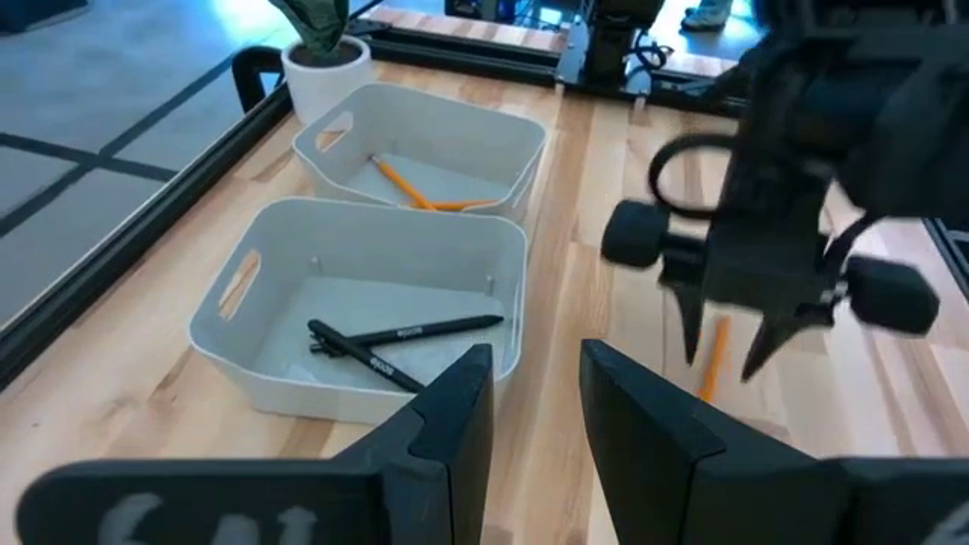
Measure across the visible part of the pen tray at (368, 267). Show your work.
Actual span ≈ 15.2 cm
Edge pixels: (346, 419), (368, 205)
Apparent span = sqrt((368 - 346)^2 + (419 - 205)^2) = 215 px
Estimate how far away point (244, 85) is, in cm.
62.1
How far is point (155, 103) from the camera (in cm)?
208.5
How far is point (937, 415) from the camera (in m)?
0.361
